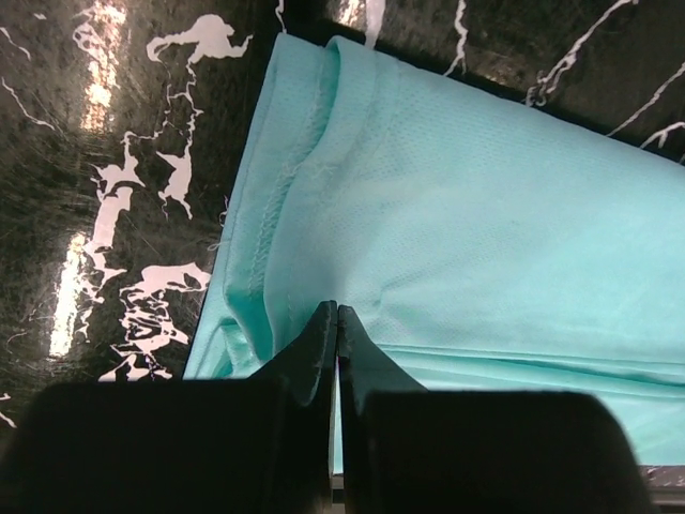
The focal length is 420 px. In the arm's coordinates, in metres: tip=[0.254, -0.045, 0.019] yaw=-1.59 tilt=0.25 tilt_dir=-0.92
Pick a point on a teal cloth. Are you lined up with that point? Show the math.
Teal cloth: at (503, 243)
Where the gripper would land: (335, 300)
Gap right in the image ≈ 0.063 m
Gap up in the image ≈ 0.018 m
Image right, in the arm's axes = (cos(yaw), sin(yaw)) = (cos(-1.59), sin(-1.59)) = (-0.019, -1.000)
Image up, in the arm's axes = (-sin(yaw), cos(yaw)) = (1.000, -0.019)
Move = gap right × image right + gap up × image up = 0.063 × (-0.019, -1.000) + 0.018 × (1.000, -0.019) = (0.017, -0.063) m
Target = tip + move = (0.254, -0.045) + (0.017, -0.063) = (0.271, -0.108) m
Length of the move = √(0.017² + (-0.063)²) = 0.065 m
Lined up (within 0.02 m)? 0.065 ≥ 0.02, so no
